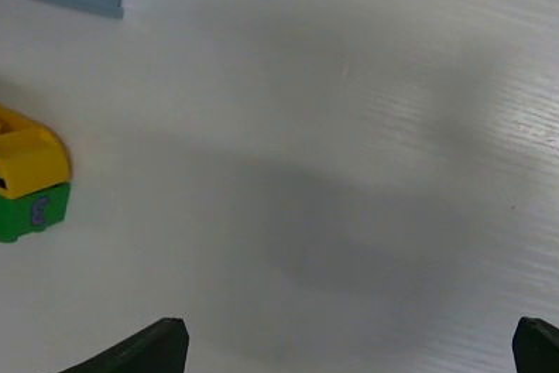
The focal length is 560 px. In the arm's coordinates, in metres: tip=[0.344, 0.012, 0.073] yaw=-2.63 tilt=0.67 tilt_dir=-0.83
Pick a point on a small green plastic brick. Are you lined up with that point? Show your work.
Small green plastic brick: at (7, 219)
Where the gripper would land if lowered straight down: (389, 260)
Offset right in the image: about -0.159 m
Offset up in the image: about 0.018 m
Image right, in the arm's axes = (cos(yaw), sin(yaw)) = (cos(-2.63), sin(-2.63)) = (-0.872, -0.490)
Image up, in the arm's axes = (-sin(yaw), cos(yaw)) = (0.490, -0.872)
Move = offset right * image right + offset up * image up = -0.159 * (-0.872, -0.490) + 0.018 * (0.490, -0.872) = (0.147, 0.062) m
Goal = tip + move = (0.344, 0.012) + (0.147, 0.062) = (0.491, 0.074) m
Length of the move = sqrt(0.147^2 + 0.062^2) = 0.160 m
Lined up (within 0.02 m)? 0.160 >= 0.02, so no
